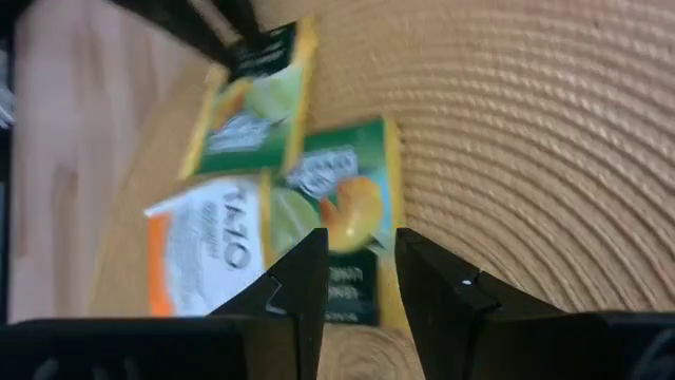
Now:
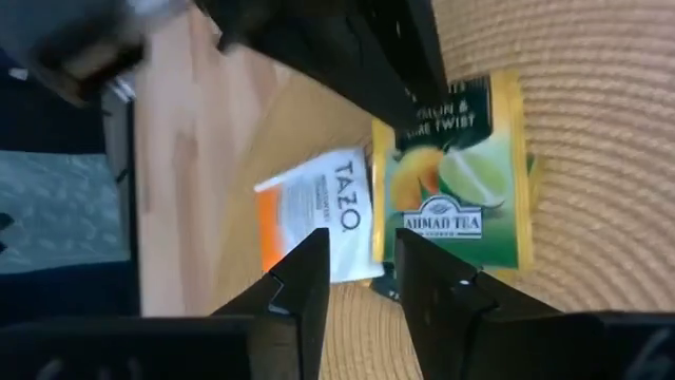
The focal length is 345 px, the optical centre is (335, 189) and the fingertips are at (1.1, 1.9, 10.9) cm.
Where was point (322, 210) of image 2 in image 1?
[207, 242]
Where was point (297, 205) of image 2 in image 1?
[185, 234]
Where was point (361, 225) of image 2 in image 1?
[250, 265]
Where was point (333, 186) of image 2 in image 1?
[222, 216]
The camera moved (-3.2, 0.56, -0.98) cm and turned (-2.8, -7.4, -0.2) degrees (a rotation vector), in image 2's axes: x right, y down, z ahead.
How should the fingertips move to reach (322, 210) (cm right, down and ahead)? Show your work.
In image 1: (207, 242)
Lens distortion: small
Corrected for the turn = (207, 242) rotated by (2.8, 7.4, 0.2) degrees = (256, 223)
Disparity in x = 256 − 322 = -66 px
Pixels from centre = 256 − 335 = -79 px
Depth = (focal length × move right − pixels from centre × move ahead) ÷ disparity = (345 × (-3.2) − (-79) × (-0.98)) ÷ (-66) = (-1104 − 77.42) ÷ (-66) = -1181.42 ÷ (-66) = 17.9 cm
Right of the camera = (x − centre x) × depth ÷ focal length = (322 − 335) × 17.9 ÷ 345 = -0.7 cm
Down from the camera = (y − centre y) × depth ÷ focal length = (210 − 189) × 17.9 ÷ 345 = 1.1 cm
Offset = (right, down, depth) − fingertips = (-0.7, 1.1, 17.9) − (1.1, 1.9, 10.9) = (-1.8, -0.8, 7.0) cm
Is that point where the fingertips would close? no
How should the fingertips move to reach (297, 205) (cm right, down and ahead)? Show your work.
In image 1: (185, 234)
Lens distortion: small
Corrected for the turn = (185, 234) rotated by (2.8, 7.4, 0.2) degrees = (236, 215)
Disparity in x = 236 − 297 = -61 px
Pixels from centre = 236 − 335 = -99 px
Depth = (focal length × move right − pixels from centre × move ahead) ÷ disparity = (345 × (-3.2) − (-99) × (-0.98)) ÷ (-61) = (-1104 − 97.02) ÷ (-61) = -1201.02 ÷ (-61) = 19.7 cm
Right of the camera = (x − centre x) × depth ÷ focal length = (297 − 335) × 19.7 ÷ 345 = -2.2 cm
Down from the camera = (y − centre y) × depth ÷ focal length = (205 − 189) × 19.7 ÷ 345 = 0.9 cm
Offset = (right, down, depth) − fingertips = (-2.2, 0.9, 19.7) − (1.1, 1.9, 10.9) = (-3.3, -1.0, 8.8) cm
Is that point where the fingertips would close? no
